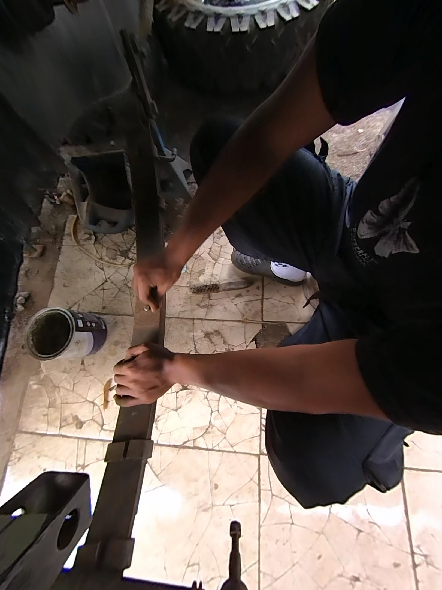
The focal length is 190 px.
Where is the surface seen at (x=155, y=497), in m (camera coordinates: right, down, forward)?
(-0.186, 0.576, 0.555)

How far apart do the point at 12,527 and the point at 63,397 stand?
23.72 inches

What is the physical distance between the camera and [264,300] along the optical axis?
681mm

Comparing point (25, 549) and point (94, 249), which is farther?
point (94, 249)

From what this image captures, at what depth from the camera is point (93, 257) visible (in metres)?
0.735

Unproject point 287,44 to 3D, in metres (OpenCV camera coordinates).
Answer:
(0.233, -0.870, 0.679)

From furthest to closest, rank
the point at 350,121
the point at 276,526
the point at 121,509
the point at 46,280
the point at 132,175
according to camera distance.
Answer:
the point at 46,280 → the point at 276,526 → the point at 132,175 → the point at 121,509 → the point at 350,121

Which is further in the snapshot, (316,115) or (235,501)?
(235,501)

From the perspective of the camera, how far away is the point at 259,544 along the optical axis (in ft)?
1.743

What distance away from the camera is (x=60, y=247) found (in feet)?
2.458

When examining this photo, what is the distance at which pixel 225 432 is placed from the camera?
60.3cm

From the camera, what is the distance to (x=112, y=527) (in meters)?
0.275

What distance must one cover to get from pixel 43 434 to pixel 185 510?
492 millimetres

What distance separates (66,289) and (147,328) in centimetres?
49.4

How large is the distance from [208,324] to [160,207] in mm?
391

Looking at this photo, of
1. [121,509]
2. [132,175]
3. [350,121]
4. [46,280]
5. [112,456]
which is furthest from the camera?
[46,280]

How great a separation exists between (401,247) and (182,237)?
33.0cm

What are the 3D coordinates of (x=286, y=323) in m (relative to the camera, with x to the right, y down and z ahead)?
(0.221, 0.097, 0.661)

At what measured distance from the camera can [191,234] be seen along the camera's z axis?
1.216 feet

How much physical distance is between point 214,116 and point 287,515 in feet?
4.647

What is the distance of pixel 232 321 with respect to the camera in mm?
679

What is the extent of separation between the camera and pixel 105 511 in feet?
0.929

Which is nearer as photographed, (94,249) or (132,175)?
(132,175)
